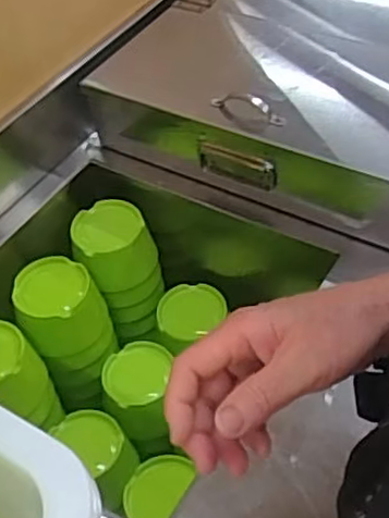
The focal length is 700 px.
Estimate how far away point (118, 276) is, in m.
0.89
